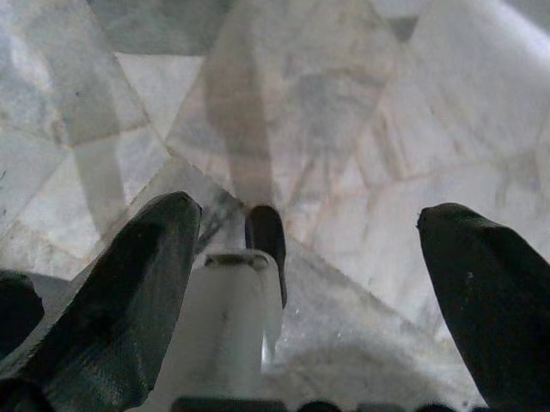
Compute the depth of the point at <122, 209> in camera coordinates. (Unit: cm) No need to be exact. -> 65 cm
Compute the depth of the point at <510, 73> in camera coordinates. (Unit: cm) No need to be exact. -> 62 cm
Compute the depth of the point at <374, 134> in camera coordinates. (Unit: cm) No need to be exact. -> 63 cm
